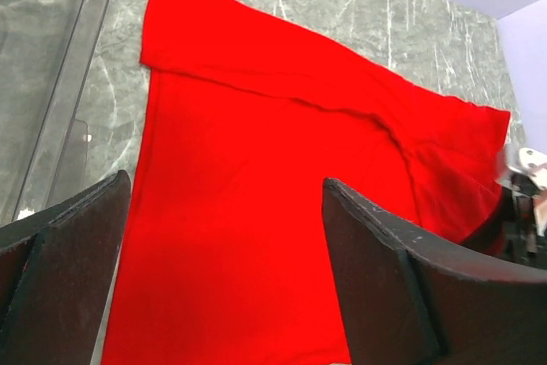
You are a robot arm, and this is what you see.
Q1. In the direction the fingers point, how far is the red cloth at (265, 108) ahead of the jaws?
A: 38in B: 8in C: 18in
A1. B

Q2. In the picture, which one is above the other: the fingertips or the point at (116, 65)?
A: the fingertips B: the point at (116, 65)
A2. B

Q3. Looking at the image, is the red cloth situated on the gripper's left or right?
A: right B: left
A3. A

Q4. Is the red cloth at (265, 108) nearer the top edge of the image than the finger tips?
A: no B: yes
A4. B

